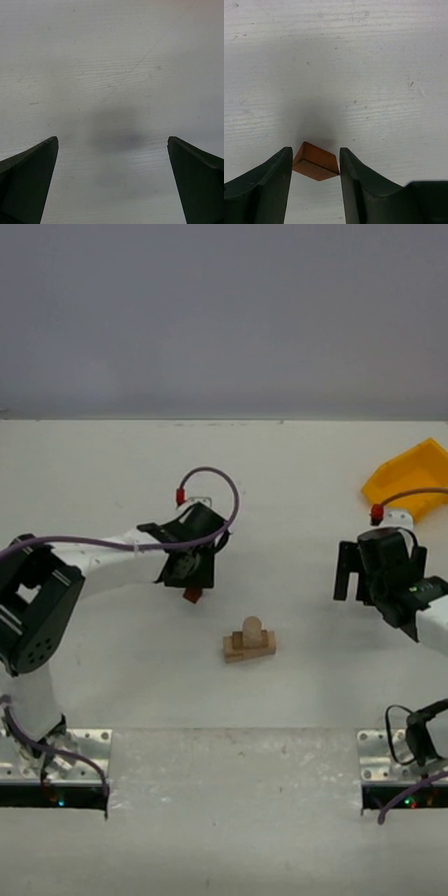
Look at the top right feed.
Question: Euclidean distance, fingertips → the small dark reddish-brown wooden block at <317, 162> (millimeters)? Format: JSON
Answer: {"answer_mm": 4}

